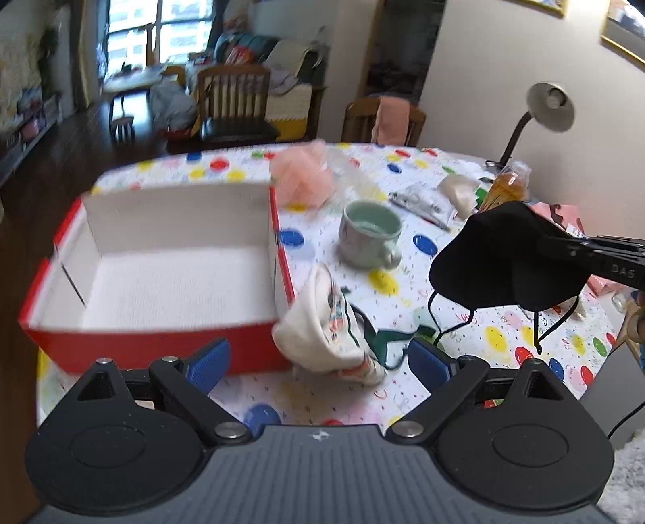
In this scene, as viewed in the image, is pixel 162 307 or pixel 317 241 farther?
pixel 317 241

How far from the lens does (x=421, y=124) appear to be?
1.232m

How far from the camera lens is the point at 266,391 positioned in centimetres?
29.2

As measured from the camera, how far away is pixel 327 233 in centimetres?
48.2

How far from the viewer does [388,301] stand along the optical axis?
0.403 meters

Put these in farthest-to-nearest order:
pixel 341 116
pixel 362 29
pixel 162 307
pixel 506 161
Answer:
pixel 341 116, pixel 362 29, pixel 506 161, pixel 162 307

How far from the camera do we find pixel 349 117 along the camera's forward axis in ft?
3.514

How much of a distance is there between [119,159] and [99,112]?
5.972 ft

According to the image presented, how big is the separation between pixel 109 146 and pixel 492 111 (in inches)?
113.60

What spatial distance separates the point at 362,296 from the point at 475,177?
61.6 cm

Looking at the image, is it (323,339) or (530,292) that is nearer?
(323,339)

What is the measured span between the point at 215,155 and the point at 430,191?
0.467 meters

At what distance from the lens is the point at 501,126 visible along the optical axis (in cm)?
89.0

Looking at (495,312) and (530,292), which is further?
(495,312)

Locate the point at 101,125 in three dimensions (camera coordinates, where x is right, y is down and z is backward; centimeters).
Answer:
(-242.2, -160.3, -243.1)

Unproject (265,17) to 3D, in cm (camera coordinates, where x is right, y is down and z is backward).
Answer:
(-62.8, -292.3, -256.1)

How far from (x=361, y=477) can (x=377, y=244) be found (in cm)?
36.3

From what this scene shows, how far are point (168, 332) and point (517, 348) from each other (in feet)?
1.468

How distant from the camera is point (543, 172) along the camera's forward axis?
0.791 meters

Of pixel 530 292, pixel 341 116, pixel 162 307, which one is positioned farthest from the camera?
pixel 341 116

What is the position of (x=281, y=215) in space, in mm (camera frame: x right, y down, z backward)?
(-63, -90, -496)

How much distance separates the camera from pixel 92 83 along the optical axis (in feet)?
9.171

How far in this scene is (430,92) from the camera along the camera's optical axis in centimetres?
114.5
